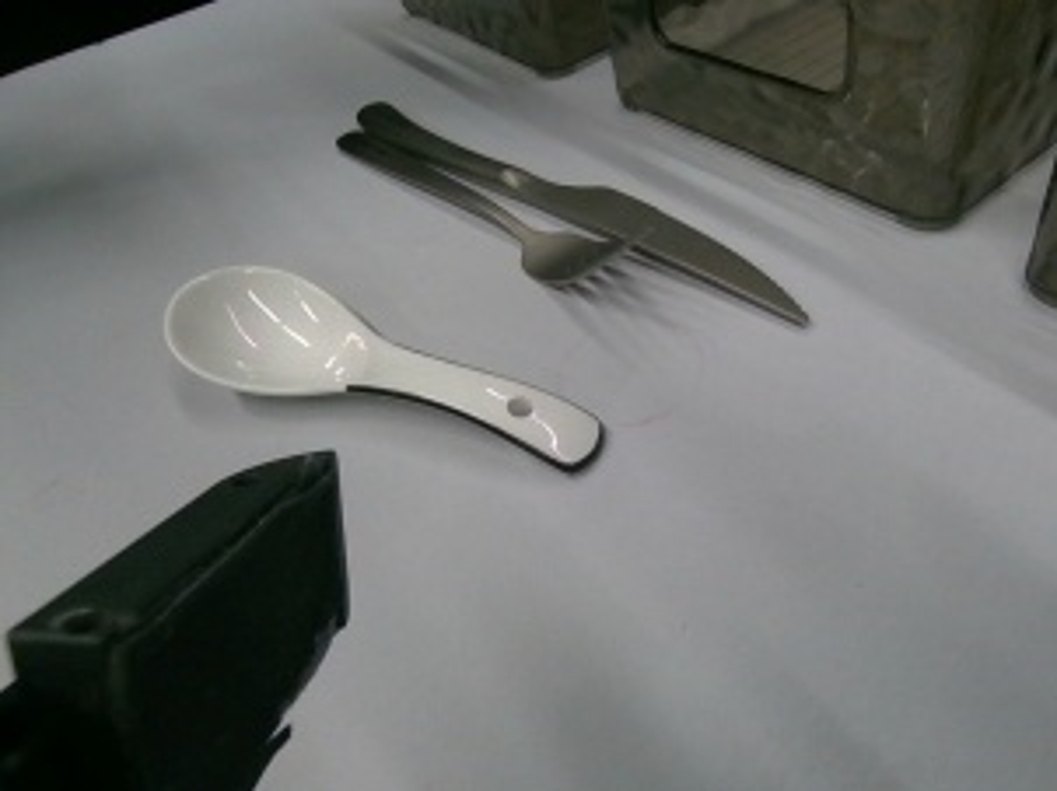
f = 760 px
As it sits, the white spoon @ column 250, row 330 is 2.1 centimeters tall.
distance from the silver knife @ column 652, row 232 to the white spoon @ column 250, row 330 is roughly 12.3 centimeters
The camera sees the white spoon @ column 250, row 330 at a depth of 22.2 centimeters.
